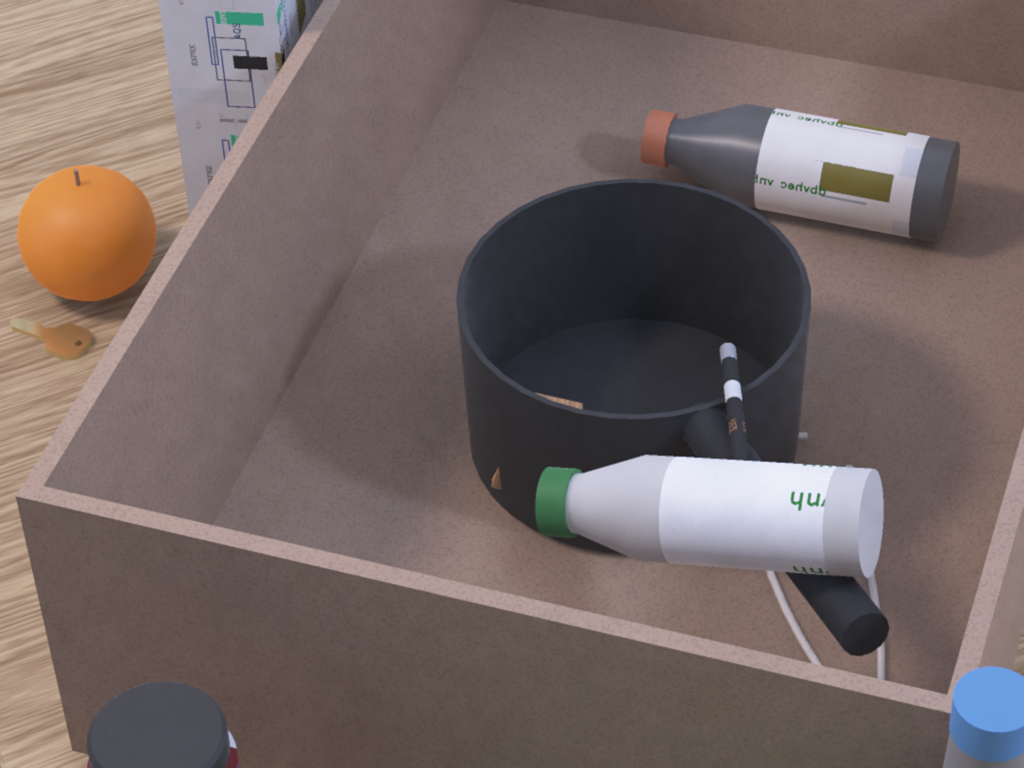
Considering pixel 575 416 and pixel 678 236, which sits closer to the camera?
pixel 575 416

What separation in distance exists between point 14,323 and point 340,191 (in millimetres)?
188

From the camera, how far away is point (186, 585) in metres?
1.182

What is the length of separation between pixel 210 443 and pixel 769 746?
361mm

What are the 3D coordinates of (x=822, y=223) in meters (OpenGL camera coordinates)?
(0.169, 0.087, -1.537)

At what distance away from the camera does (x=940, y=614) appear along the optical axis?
4.380ft

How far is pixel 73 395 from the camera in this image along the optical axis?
1.463 metres

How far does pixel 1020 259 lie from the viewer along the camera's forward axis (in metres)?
1.511

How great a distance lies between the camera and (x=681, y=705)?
3.708ft

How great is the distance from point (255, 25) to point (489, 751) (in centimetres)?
40.4

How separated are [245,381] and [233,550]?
250 millimetres

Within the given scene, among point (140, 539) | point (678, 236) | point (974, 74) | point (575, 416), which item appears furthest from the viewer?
point (974, 74)

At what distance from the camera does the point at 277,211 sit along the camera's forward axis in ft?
4.556

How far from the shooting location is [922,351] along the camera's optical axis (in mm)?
1463

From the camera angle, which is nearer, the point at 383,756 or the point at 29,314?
the point at 383,756

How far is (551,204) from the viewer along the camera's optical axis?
141.1cm

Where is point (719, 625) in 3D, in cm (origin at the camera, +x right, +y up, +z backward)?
(9.8, -11.4, -133.4)
